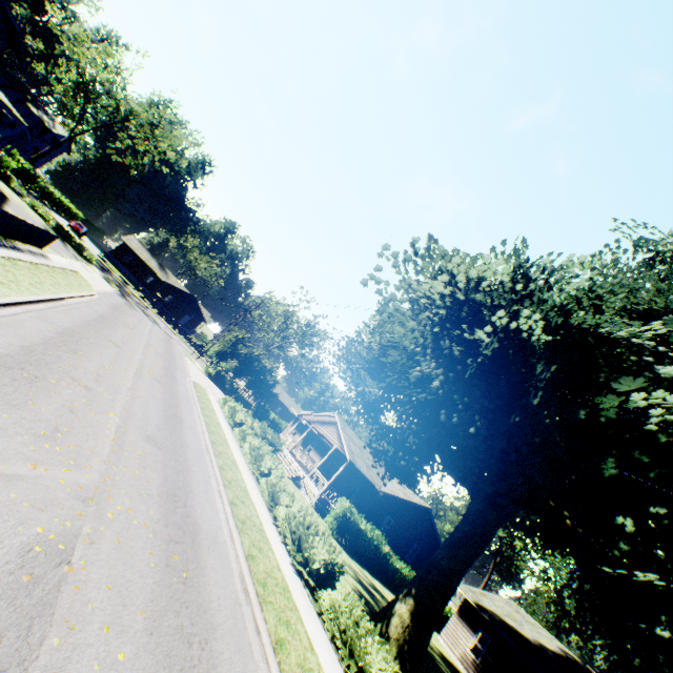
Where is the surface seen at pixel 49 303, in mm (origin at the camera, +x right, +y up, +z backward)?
(-11569, 1337, -13586)

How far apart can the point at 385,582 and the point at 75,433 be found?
2558 centimetres

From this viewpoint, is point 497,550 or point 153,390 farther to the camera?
point 497,550

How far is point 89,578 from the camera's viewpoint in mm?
4844

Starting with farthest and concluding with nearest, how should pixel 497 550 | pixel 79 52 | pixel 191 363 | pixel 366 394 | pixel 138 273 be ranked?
pixel 138 273, pixel 497 550, pixel 79 52, pixel 191 363, pixel 366 394

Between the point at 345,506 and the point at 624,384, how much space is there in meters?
19.1

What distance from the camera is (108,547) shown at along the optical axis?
18.4 feet

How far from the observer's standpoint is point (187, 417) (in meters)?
16.8

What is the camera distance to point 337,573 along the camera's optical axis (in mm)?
11672

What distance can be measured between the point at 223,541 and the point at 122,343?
13342mm

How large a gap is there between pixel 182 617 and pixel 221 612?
1.25 metres

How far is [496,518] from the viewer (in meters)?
14.6

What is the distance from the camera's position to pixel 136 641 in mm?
4645

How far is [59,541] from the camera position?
493 centimetres

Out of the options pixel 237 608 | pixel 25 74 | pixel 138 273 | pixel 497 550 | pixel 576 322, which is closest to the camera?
pixel 237 608

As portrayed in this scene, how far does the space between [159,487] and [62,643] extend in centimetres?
503

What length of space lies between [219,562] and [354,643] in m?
4.49

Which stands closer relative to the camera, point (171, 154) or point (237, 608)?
point (237, 608)

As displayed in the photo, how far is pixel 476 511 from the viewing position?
14.9 metres

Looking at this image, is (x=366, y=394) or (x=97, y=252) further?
(x=97, y=252)

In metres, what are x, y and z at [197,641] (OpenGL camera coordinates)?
(-2.30, -5.04, -5.55)

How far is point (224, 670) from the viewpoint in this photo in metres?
5.55

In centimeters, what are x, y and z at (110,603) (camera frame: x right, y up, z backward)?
(-322, -381, -481)
